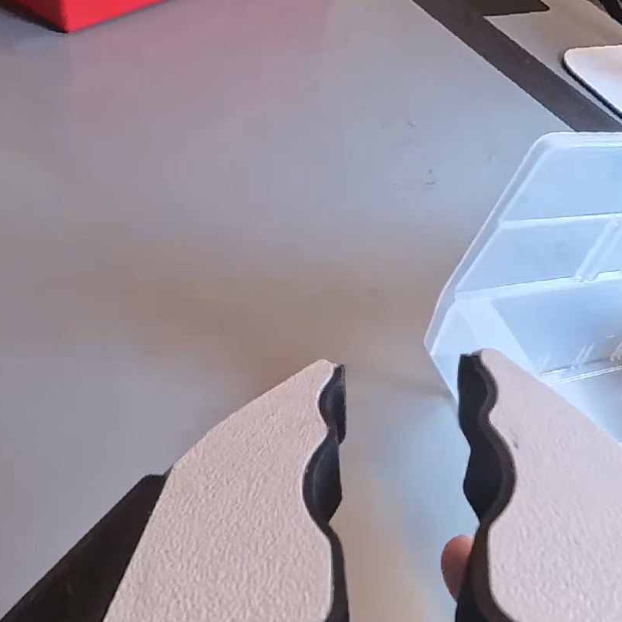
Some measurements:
The distance from the camera to the spot at (469,125) comes out to 38 cm.
From the viewpoint of this photo, the spot at (238,518) is 9 cm away.
The distance from the camera to the spot at (375,147) comes out to 34 cm.
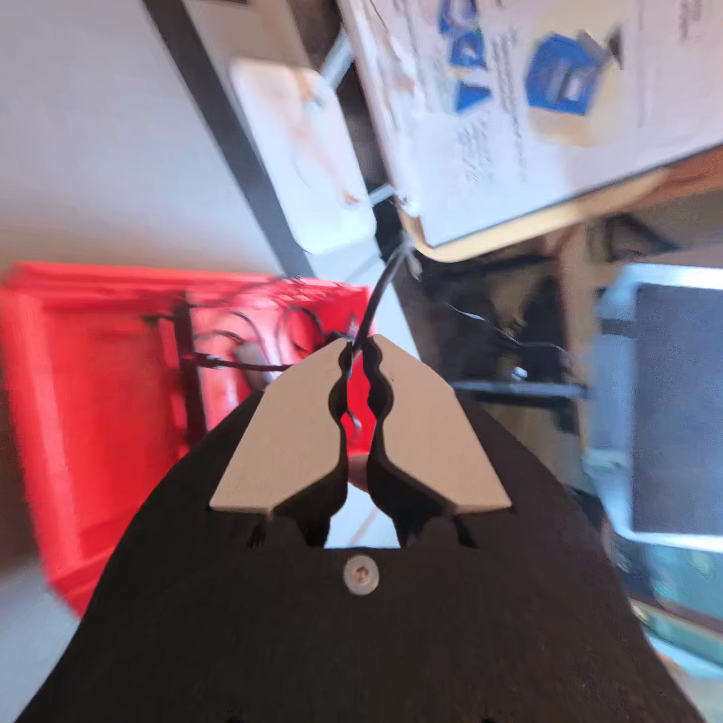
The distance from the camera to the spot at (452,416) comes out to 9 cm.
From the viewpoint of this photo, the spot at (503,115) is 27 cm away.
The distance from the camera to the red bin @ (98,391) comes out to 26 cm.
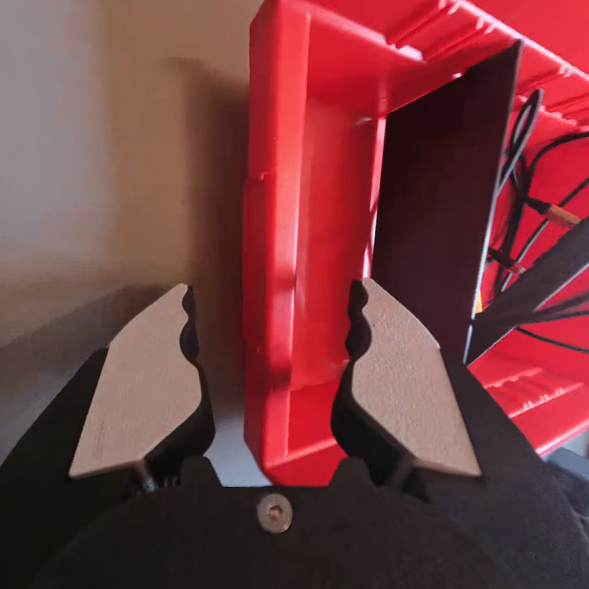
The distance from the camera to the red bin @ (289,217) comes out to 13 cm.
From the viewpoint of this photo, the dark divider @ (435,197) is 17 cm away.
The distance from the camera to the spot at (146,295) comes out to 15 cm.
